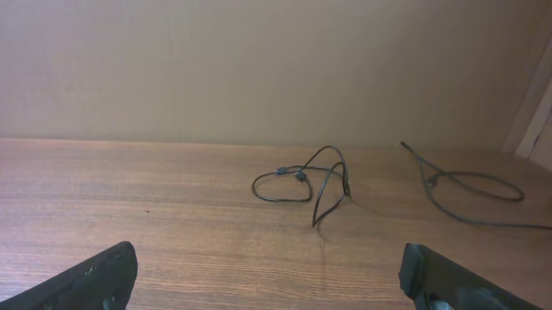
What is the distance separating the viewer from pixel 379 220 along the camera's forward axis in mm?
403

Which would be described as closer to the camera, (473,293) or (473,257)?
(473,293)

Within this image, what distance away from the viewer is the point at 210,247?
34.9cm

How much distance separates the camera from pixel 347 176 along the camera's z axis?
1.679ft

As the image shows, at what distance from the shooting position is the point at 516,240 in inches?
14.56

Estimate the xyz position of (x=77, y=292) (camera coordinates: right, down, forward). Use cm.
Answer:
(-4.7, 3.3, 6.6)

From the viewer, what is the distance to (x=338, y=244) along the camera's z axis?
0.358 m

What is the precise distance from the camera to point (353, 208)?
1.403ft

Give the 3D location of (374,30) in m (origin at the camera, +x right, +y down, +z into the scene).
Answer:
(0.195, -0.237, 0.533)

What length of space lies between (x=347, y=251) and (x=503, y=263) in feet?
0.610

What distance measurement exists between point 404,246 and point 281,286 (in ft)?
0.556

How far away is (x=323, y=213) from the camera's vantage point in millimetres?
418

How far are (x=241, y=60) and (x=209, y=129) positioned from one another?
17.1cm

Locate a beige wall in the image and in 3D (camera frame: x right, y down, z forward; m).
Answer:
(258, 70), at (-0.031, -0.172, 0.573)

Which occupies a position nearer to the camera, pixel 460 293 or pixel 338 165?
pixel 460 293

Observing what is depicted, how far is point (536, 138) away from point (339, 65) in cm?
45.3

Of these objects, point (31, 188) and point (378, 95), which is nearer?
point (31, 188)

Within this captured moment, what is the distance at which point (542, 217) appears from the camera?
0.417 m
